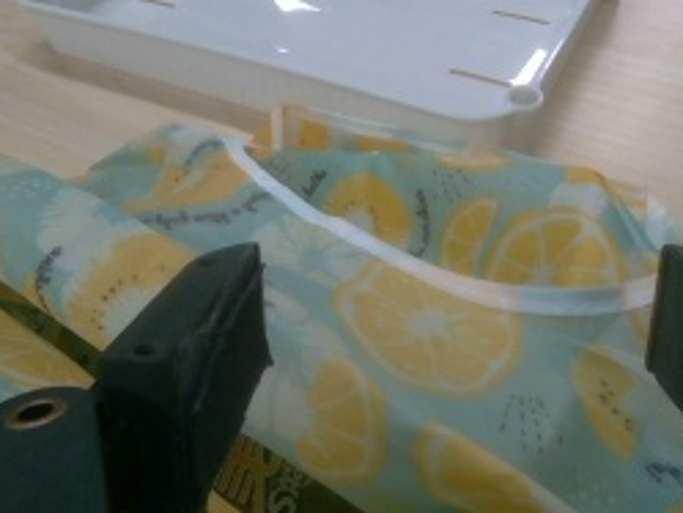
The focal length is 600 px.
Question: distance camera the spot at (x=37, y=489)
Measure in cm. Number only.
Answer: 5.5

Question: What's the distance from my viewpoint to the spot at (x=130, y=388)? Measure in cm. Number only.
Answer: 6.8

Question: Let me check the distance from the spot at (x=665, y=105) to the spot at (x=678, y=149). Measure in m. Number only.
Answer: 0.032

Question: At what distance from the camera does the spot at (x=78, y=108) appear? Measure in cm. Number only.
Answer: 35.3

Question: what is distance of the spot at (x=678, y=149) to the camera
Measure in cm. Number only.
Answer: 26.7

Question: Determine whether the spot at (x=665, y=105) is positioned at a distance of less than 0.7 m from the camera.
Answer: Yes.

